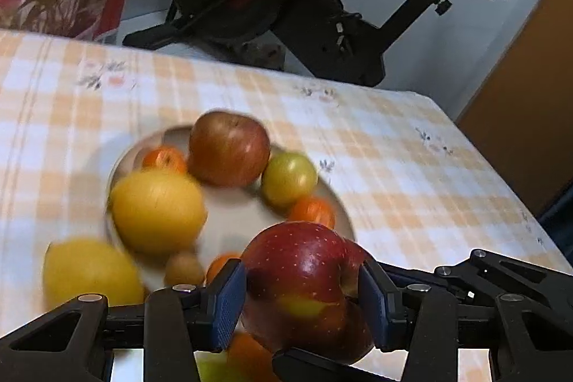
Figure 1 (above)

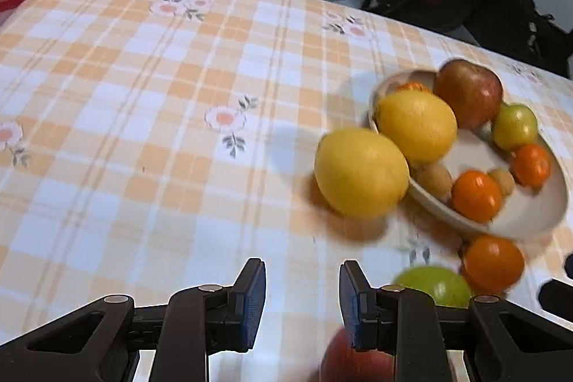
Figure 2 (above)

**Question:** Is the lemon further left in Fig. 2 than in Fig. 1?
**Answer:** No.

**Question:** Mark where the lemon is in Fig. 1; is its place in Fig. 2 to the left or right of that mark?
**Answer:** Right.

